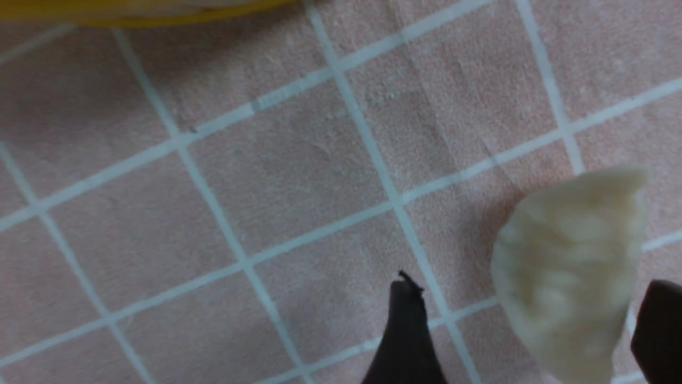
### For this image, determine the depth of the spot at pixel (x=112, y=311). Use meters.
0.162 meters

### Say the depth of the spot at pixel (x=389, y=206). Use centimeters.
15.1 centimeters

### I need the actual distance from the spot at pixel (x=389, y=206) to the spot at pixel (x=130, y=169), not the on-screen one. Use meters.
0.081 meters

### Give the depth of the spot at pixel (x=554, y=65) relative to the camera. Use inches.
5.7 inches

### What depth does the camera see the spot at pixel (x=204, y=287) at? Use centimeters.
15.8 centimeters

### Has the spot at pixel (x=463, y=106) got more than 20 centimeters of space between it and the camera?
Nope

